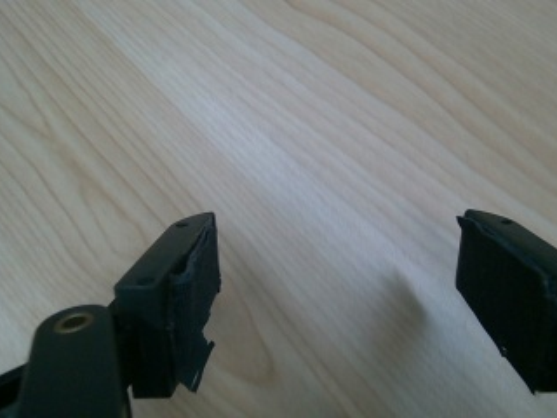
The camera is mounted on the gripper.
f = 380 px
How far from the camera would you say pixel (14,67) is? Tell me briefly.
The depth is 5.5 inches.

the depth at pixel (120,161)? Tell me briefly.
5.0 inches from the camera.

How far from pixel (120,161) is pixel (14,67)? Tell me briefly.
I get 2.2 inches.

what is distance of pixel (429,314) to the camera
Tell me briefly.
Somewhere near 4.4 inches.

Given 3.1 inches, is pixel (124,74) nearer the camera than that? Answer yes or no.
no

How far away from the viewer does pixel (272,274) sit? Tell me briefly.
It's about 4.5 inches away.

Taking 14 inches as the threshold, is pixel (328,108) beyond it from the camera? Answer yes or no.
no

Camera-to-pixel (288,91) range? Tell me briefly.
5.7 inches, roughly.

